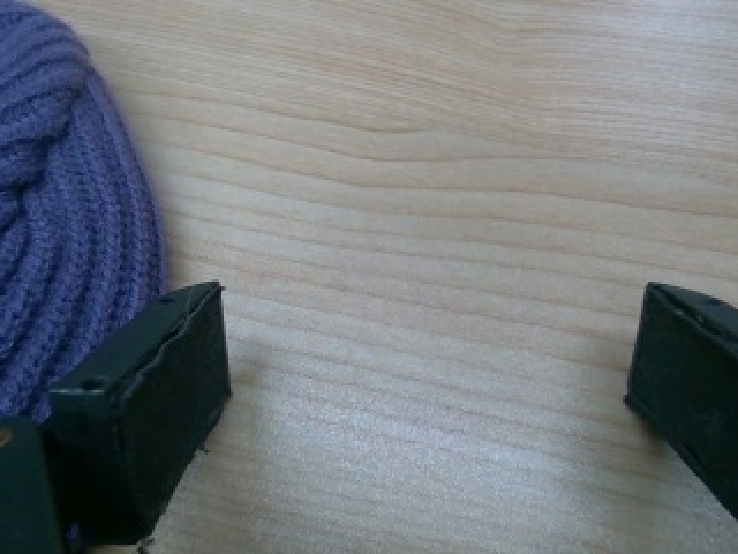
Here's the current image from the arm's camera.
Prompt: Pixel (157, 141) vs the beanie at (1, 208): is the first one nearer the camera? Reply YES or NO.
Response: NO

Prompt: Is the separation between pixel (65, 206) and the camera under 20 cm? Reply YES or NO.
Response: YES

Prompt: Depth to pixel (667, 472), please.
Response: 9.1 cm, roughly.

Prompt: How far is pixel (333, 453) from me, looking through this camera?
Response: Approximately 9.4 cm.

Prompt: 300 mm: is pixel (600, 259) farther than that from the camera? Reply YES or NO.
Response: NO

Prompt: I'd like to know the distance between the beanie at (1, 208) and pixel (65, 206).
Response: Close to 1.2 cm.

